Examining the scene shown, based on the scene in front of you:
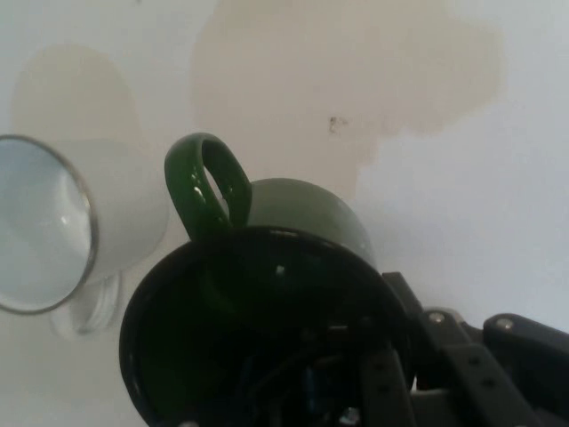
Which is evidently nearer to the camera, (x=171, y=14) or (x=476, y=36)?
(x=476, y=36)

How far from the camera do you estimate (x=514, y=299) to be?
0.286m

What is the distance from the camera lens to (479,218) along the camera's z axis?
283mm

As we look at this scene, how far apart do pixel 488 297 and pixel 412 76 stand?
0.124 metres

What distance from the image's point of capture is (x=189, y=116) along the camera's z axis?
31.5 centimetres

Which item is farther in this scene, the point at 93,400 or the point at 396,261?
the point at 93,400

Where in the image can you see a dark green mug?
[302,213]

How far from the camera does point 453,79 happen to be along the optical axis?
0.901 feet

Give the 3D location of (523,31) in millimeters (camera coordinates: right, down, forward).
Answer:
(115, -88, 263)

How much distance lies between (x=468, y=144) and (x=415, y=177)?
0.031 metres

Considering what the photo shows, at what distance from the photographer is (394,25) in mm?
278

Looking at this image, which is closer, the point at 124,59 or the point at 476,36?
the point at 476,36

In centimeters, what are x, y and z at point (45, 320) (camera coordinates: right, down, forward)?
(-16.2, 7.3, 36.7)

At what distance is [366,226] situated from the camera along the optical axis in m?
0.298

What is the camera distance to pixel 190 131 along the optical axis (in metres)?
0.317

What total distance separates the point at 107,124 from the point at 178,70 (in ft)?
0.189

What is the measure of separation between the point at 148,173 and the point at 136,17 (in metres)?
0.090

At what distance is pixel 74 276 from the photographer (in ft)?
0.998
